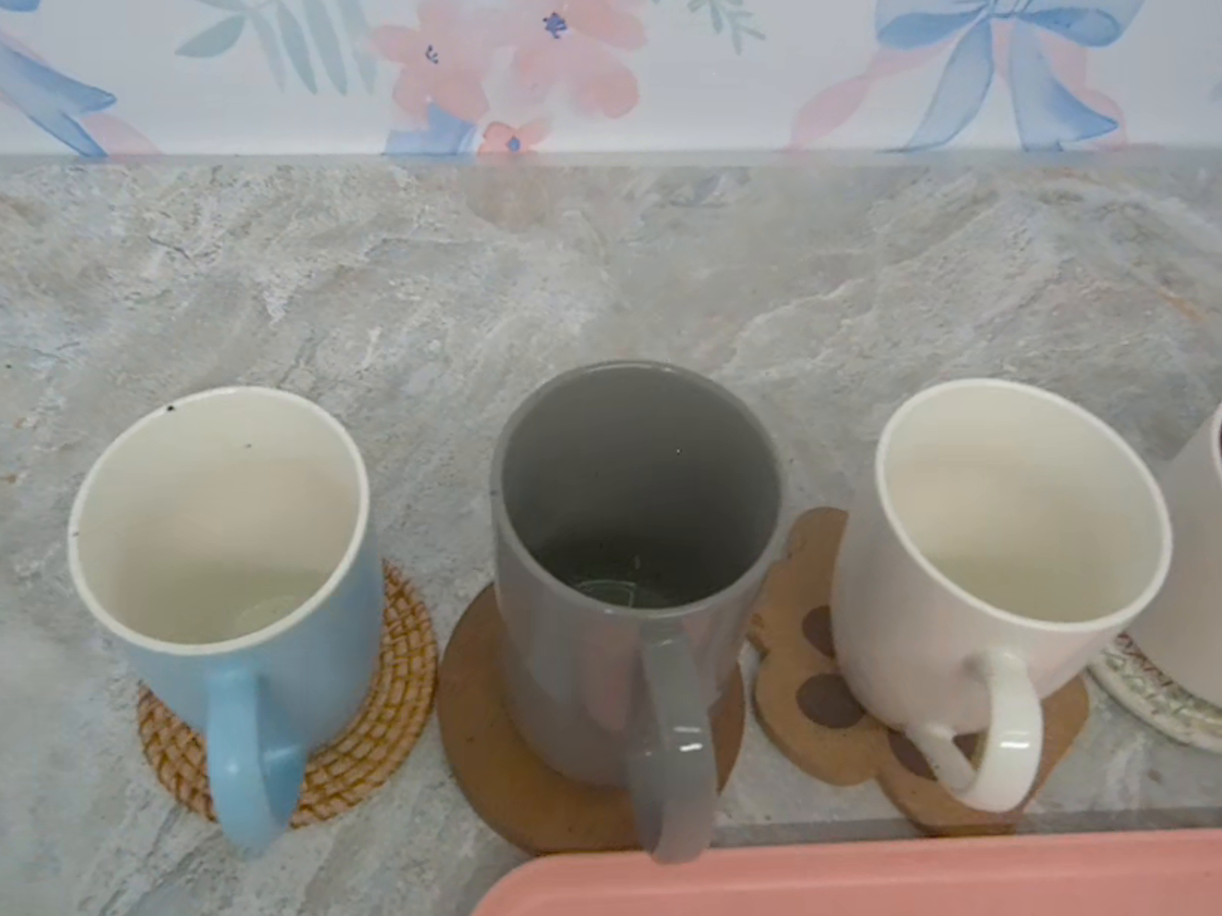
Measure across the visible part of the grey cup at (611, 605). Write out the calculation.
Actual size ~ 12.8 cm
Endpoints: (573, 777), (665, 364)
Apparent size = sqrt((665 - 573)**2 + (777 - 364)**2) = 423 px
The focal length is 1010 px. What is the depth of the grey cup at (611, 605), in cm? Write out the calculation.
Depth = focal length * actual size / apparent size = 1010 * 12.8 / 423 = 30.6 cm
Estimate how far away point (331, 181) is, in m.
0.540
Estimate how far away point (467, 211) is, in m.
0.526
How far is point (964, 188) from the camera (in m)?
0.541
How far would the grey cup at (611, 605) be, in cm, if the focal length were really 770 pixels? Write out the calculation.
Depth = focal length * actual size / apparent size = 770 * 12.8 / 423 = 23.3 cm
